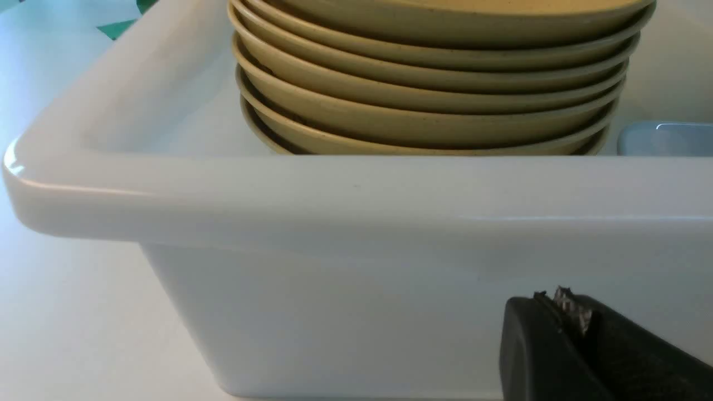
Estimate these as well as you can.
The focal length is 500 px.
is the spot at pixel column 125, row 46 nearer to camera compared to the white tub at column 356, row 194
Reply YES or NO.
Answer:
NO
Need to know if the spot at pixel column 366, row 292 is further from the camera than the spot at pixel column 541, row 371. Reply YES or NO.
Answer:
YES
Compute the depth of the spot at pixel column 84, row 89 in camera coordinates.
Answer:
18.0 cm or so.
What distance separates the spot at pixel column 156, row 190 from the camera?
Answer:
Estimated at 12.9 cm.
depth check: the spot at pixel column 69, row 107 beyond the spot at pixel column 360, row 108? Reply YES or NO.
Answer:
NO
How long would a straight line from the white tub at column 356, row 194 to the spot at pixel column 360, row 108 be?
Answer:
Straight line: 8.8 cm.
Q: distance between the spot at pixel column 69, row 107 and the spot at pixel column 366, row 292?
Answer:
Close to 11.8 cm.
